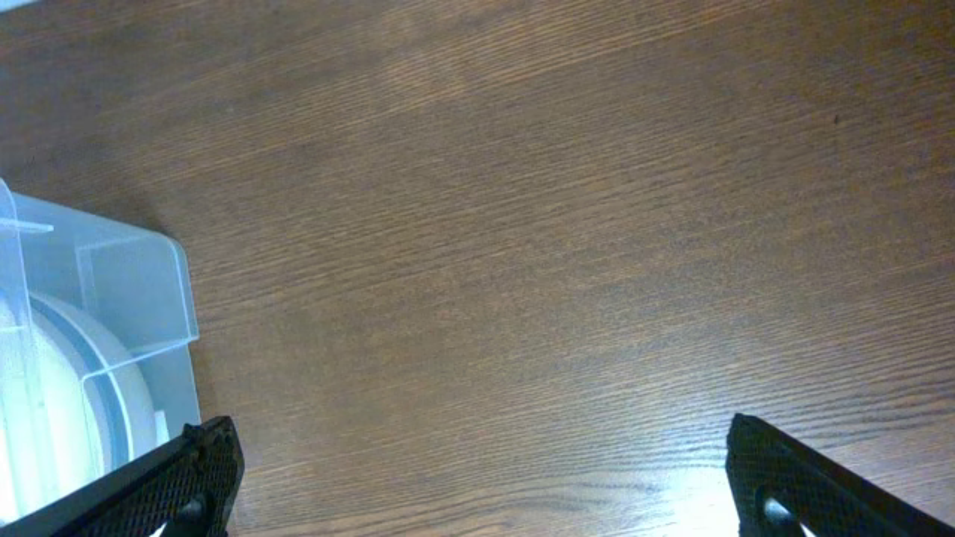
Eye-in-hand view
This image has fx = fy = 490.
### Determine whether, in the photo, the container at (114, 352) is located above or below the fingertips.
The container at (114, 352) appears above the fingertips in the photo.

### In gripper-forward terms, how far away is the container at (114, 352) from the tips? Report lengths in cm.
16.4cm or so.

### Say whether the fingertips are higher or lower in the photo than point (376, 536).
The fingertips are higher in the photo.

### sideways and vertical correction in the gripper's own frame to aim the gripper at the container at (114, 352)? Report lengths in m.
Move 0.214m to the left and 0.093m down.

